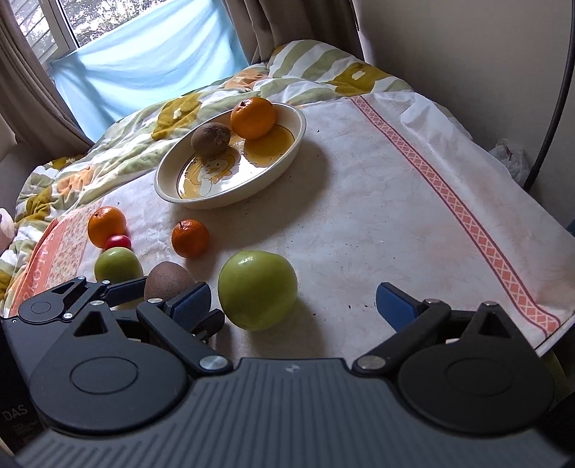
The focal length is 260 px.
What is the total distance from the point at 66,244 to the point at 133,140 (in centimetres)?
74.7

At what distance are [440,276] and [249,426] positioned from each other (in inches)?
6.89

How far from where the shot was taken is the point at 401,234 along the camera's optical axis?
0.659ft

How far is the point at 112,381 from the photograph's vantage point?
4.1 cm

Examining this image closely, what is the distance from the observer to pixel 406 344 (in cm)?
6.4

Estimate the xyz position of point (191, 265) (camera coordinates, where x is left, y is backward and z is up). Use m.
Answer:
(0.092, -0.236, -0.041)

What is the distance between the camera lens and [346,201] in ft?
0.783

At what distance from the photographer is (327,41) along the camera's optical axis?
1.142 m

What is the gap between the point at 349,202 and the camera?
9.33 inches

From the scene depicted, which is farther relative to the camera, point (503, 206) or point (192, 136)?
point (192, 136)

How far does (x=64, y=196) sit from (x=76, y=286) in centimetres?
106.3

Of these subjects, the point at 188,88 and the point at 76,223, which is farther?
the point at 188,88

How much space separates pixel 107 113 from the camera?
4.167 ft

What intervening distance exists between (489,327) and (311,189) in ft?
0.684

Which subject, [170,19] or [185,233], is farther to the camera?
[170,19]

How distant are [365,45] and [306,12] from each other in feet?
1.132

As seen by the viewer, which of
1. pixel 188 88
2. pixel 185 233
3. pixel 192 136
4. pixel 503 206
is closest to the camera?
pixel 503 206

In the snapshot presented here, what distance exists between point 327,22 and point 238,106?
1169mm

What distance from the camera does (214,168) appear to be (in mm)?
323

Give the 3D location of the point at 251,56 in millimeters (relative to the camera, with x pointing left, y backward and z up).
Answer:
(202, -1167, 834)

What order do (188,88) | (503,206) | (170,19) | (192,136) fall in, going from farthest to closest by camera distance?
(188,88)
(170,19)
(192,136)
(503,206)

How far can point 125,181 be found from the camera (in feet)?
2.591

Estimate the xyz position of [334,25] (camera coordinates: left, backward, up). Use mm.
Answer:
(-223, -1088, 999)
